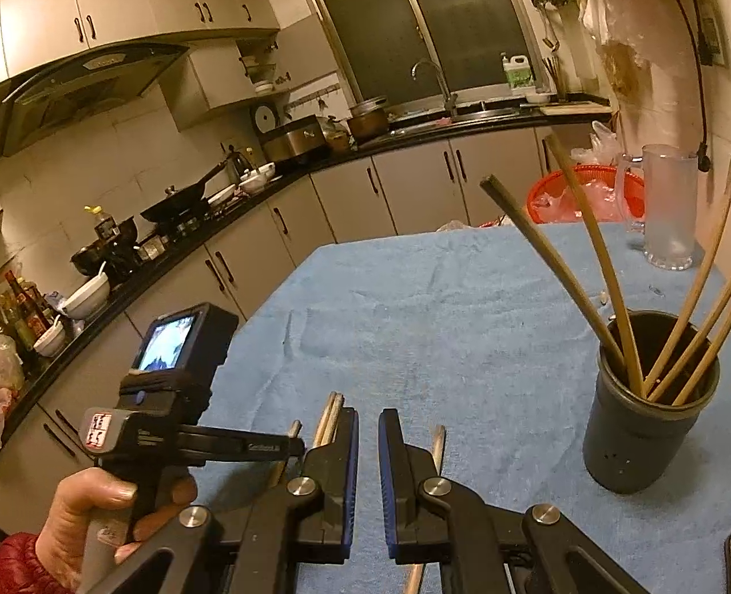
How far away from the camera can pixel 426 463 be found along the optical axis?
3.40 inches

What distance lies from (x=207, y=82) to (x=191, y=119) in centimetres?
22.1

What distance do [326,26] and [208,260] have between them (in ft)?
5.399

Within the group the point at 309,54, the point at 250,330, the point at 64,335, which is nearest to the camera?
the point at 250,330

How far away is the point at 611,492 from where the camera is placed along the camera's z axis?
17.0 cm

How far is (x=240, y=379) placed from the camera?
420mm

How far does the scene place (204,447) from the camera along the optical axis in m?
0.170

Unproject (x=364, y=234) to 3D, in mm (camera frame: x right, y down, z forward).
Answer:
(-4, -322, 1808)

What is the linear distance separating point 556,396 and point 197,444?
27.1 centimetres

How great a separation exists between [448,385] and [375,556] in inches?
6.56

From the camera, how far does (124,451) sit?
5.35 inches

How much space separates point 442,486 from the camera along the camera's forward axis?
7.4 cm

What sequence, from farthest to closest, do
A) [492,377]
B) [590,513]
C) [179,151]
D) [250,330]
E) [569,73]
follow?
[179,151] > [569,73] > [250,330] > [492,377] > [590,513]

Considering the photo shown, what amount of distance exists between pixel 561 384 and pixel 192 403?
28.6cm

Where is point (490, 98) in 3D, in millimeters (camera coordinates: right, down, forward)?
(680, -1103, 1628)

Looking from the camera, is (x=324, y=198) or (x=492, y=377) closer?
(x=492, y=377)

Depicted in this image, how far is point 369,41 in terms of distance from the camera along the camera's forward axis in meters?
1.713

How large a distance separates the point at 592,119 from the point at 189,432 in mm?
1473

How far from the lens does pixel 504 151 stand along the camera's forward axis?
50.09 inches

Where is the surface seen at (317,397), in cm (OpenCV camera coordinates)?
(-4.9, 10.3, 35.1)

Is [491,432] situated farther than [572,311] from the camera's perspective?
No

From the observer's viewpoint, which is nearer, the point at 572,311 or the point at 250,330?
the point at 572,311

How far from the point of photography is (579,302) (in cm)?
14.8
